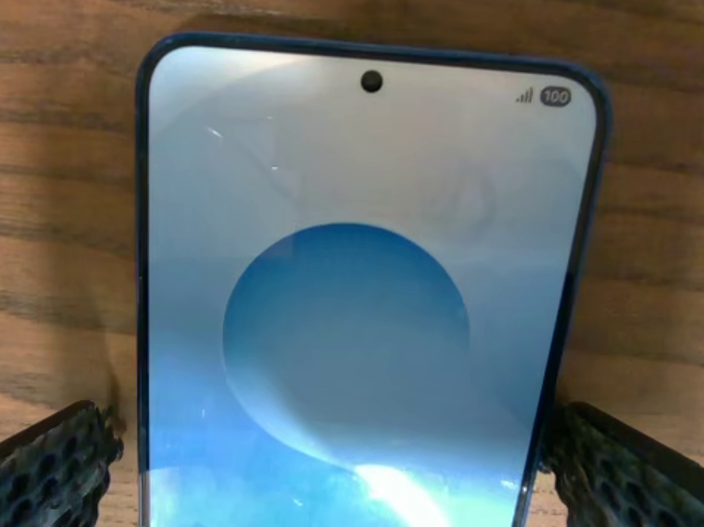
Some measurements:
wrist frame vert delta from the gripper's centerline to the phone at [369, 174]: Up 5.1 centimeters.
the phone at [369, 174] left-right offset from the fingertips: Right 0.8 centimeters.
